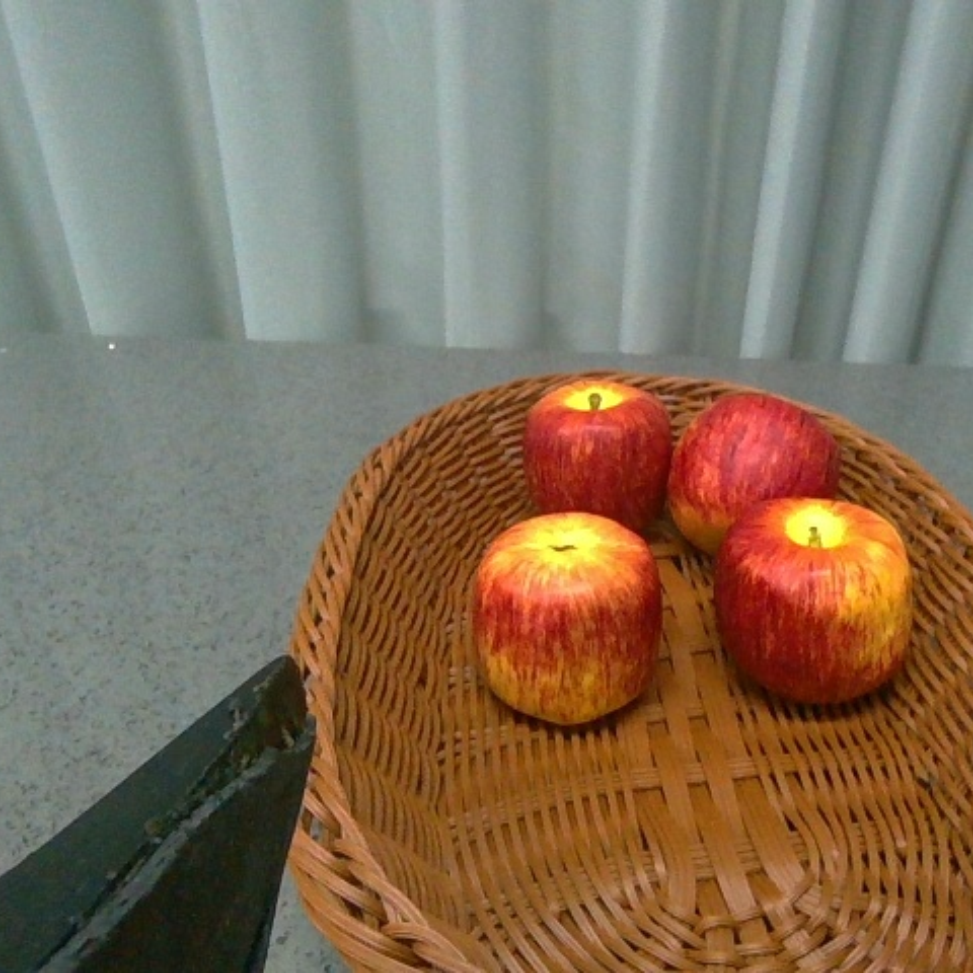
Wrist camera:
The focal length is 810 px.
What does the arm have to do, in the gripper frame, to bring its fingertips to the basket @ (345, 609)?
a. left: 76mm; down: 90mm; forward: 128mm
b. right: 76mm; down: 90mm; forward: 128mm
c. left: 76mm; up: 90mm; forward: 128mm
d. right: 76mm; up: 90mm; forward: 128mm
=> a. left: 76mm; down: 90mm; forward: 128mm
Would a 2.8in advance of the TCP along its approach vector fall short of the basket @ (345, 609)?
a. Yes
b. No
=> a. Yes
